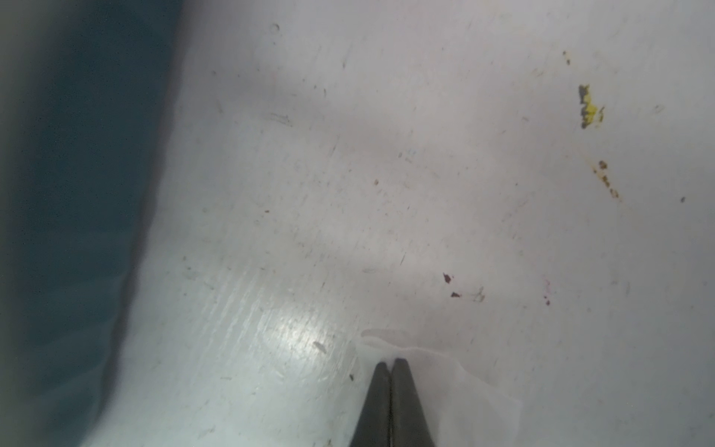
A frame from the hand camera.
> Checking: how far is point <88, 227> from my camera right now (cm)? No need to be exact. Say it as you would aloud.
Seven centimetres.
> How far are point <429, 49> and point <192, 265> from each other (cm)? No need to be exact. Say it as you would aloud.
Twelve centimetres.
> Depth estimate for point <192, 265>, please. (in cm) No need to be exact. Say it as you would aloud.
Nine centimetres.
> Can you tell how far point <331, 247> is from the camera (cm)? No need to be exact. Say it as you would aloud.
Nine centimetres.
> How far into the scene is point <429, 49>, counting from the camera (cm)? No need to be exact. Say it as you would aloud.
Nine centimetres.
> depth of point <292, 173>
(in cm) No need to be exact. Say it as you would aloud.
Ten centimetres.
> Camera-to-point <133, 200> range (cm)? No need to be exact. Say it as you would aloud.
Eight centimetres.
